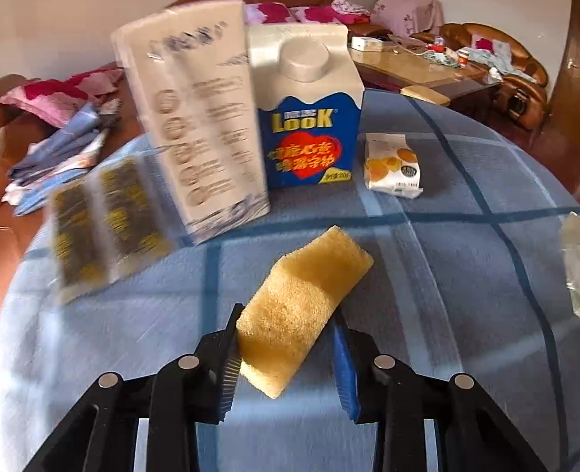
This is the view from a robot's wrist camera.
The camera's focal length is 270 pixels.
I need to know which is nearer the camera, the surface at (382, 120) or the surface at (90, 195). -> The surface at (90, 195).
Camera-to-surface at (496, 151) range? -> 224 millimetres.
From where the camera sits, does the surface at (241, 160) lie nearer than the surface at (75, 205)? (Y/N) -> Y.
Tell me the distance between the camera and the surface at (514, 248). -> 152 millimetres.
